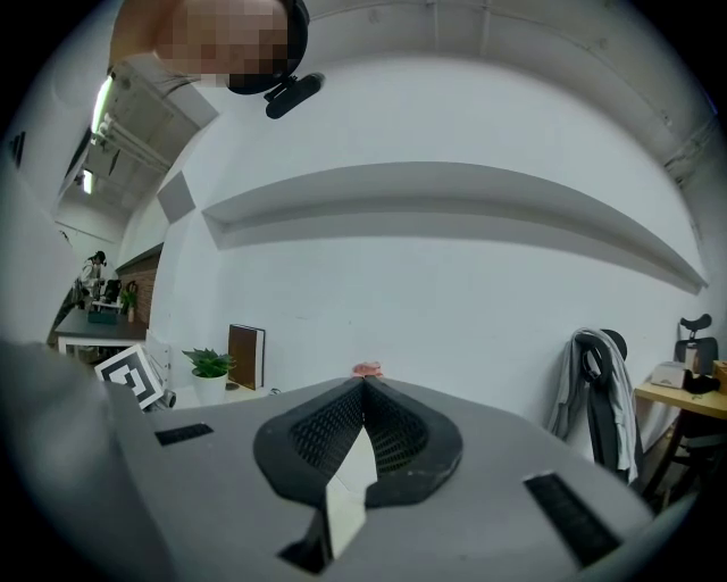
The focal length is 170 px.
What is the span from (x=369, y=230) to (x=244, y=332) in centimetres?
56.5

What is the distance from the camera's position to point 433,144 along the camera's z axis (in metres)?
0.375

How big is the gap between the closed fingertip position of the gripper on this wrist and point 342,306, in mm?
423

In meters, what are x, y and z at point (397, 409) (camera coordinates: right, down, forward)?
(0.016, 0.056, 0.072)

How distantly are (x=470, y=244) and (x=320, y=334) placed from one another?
21.44 inches

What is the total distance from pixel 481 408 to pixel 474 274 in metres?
0.488

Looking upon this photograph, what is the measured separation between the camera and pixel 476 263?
0.458 meters

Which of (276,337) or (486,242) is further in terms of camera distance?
(276,337)

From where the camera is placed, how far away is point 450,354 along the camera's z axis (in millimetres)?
439

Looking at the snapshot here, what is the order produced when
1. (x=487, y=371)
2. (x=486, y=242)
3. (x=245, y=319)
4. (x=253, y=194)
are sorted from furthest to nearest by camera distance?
(x=245, y=319), (x=253, y=194), (x=486, y=242), (x=487, y=371)

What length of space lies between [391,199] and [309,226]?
1.012 feet

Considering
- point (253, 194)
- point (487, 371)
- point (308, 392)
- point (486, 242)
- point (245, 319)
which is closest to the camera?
point (308, 392)

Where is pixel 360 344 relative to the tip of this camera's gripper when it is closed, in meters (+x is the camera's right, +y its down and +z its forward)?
(-0.004, 0.104, 0.389)

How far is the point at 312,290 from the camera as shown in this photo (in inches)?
21.82

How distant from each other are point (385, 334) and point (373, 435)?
40.3 cm

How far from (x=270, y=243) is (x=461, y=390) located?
0.834m

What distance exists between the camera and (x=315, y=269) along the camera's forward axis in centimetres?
56.3

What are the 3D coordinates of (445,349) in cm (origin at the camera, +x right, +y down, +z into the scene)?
(22.9, 16.2, 44.3)

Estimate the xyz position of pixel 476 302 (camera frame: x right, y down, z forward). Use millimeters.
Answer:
(323, 32, 443)

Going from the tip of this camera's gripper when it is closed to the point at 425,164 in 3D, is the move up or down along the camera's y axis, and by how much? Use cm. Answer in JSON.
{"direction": "up", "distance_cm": 39.1}

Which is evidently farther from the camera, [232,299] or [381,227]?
[232,299]

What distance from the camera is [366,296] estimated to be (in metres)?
0.514

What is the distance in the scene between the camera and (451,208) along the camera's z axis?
49.7 centimetres

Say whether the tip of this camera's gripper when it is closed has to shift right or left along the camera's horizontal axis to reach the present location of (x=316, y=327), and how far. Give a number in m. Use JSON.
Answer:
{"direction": "left", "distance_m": 0.146}

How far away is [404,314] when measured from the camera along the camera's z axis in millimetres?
482

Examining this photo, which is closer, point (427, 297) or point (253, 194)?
point (427, 297)

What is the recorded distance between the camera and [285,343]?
54.8 centimetres
